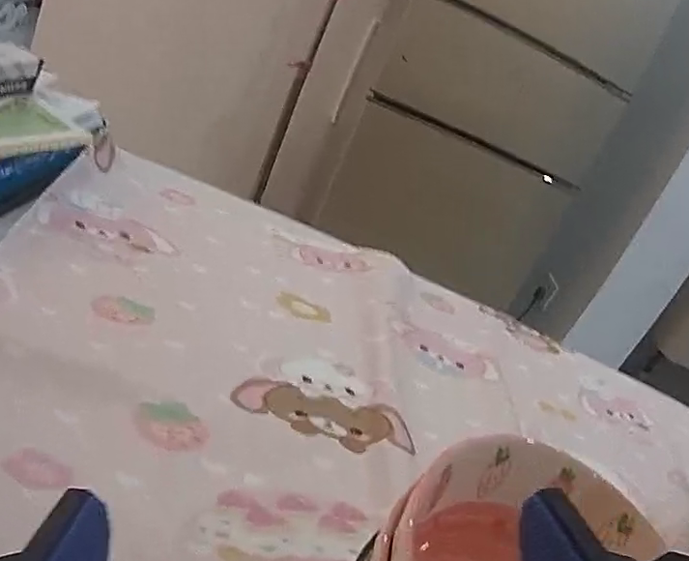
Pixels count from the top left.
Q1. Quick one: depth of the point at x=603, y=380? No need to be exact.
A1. Approx. 47 centimeters.

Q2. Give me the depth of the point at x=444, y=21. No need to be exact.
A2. Approx. 108 centimeters.

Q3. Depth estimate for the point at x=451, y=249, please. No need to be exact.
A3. Approx. 133 centimeters.

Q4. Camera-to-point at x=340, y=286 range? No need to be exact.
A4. Approx. 41 centimeters.

